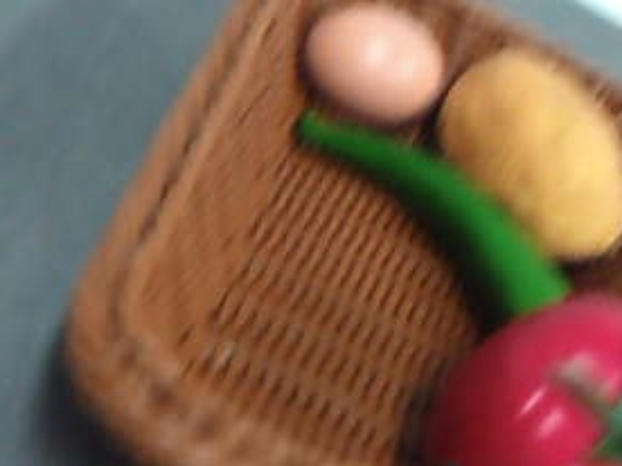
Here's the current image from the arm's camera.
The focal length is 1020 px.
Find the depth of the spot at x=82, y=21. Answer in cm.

41cm

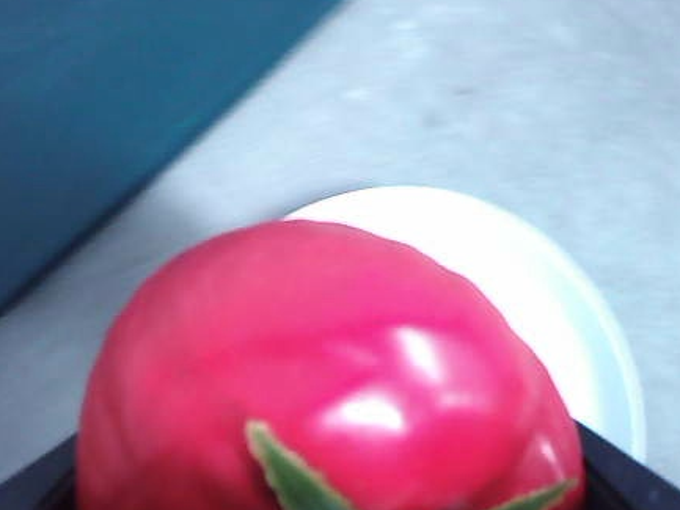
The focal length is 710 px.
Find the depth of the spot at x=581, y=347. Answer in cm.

31cm

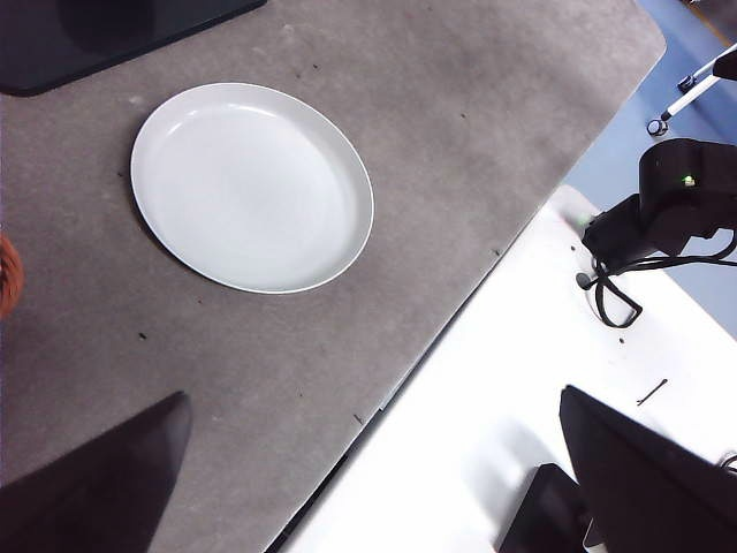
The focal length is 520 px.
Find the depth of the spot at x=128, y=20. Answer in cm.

43cm

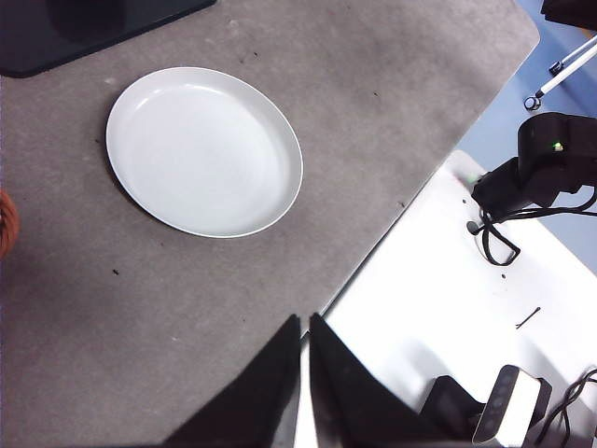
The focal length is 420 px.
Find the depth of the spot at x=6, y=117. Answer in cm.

35cm

